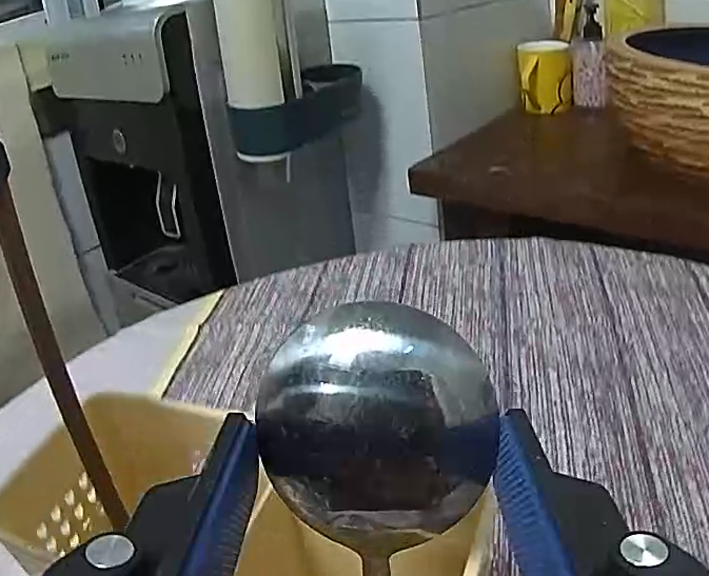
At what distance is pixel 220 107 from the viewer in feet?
2.50

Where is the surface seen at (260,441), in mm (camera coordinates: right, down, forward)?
(-18, 29, 121)

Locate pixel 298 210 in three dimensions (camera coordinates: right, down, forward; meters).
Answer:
(-0.080, -0.111, 0.923)

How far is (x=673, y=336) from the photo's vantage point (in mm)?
436

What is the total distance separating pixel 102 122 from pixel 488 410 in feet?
2.79

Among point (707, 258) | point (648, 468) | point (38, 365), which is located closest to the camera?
point (648, 468)

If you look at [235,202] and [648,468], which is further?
[235,202]

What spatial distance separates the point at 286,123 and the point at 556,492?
701 millimetres

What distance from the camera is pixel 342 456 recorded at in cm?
11.4

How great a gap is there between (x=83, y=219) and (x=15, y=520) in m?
0.92

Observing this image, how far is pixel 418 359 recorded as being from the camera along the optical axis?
0.12 metres

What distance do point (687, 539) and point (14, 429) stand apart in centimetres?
45.7

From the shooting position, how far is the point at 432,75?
32.52 inches

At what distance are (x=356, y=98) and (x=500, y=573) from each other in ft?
2.17

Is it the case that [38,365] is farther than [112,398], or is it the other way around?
[38,365]

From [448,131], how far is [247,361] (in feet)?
1.73

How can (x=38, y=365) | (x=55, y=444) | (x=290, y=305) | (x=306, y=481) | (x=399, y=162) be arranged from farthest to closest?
(x=38, y=365)
(x=399, y=162)
(x=290, y=305)
(x=55, y=444)
(x=306, y=481)

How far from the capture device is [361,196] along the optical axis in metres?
0.99

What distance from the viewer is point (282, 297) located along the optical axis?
561 millimetres

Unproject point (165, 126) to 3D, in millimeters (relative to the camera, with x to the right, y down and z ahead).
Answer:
(-231, -194, 751)

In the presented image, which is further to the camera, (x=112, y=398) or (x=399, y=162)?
(x=399, y=162)

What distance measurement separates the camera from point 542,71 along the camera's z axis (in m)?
0.93

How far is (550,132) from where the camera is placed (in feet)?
2.87
